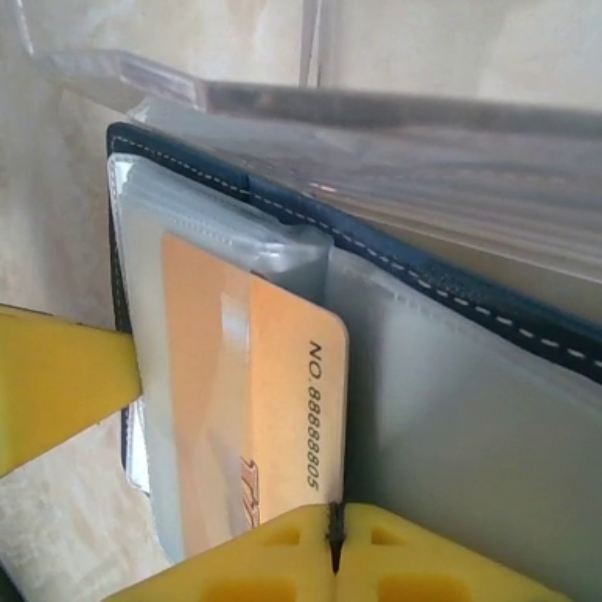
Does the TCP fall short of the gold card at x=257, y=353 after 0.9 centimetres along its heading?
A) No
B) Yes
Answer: B
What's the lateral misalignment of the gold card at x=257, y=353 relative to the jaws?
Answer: 1.3 centimetres to the left
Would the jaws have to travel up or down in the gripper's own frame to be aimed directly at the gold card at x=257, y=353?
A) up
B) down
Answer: A
